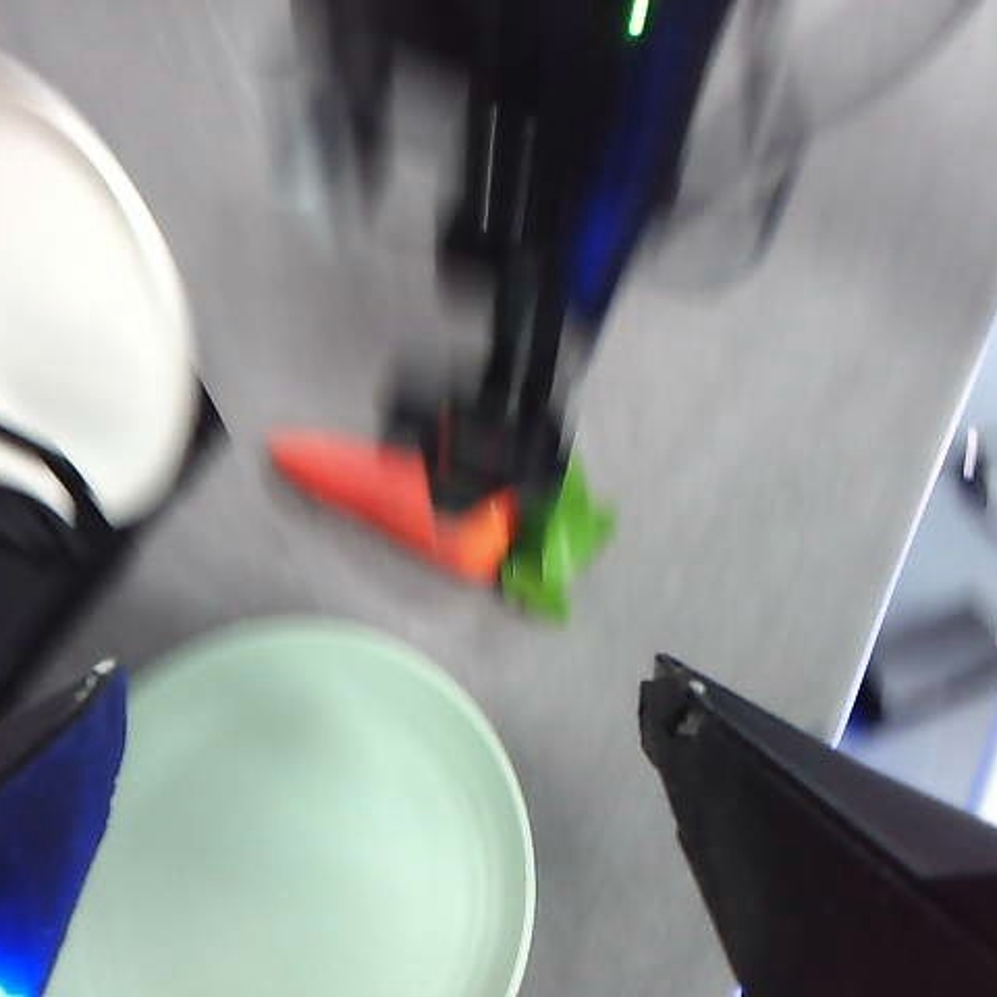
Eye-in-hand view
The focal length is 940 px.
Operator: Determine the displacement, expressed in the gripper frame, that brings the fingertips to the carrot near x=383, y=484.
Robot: Left 0.1 inches; down 3.0 inches; forward 11.8 inches.
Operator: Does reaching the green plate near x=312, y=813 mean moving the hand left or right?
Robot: Left.
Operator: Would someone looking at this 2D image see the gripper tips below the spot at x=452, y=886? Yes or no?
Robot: No.
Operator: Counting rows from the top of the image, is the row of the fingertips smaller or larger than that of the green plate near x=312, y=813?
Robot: Smaller.
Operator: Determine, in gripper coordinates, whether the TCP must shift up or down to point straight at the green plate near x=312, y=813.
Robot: Down.
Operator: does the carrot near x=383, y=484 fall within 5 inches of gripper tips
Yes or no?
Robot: No.
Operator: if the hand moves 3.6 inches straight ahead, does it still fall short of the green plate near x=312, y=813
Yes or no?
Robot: Yes.
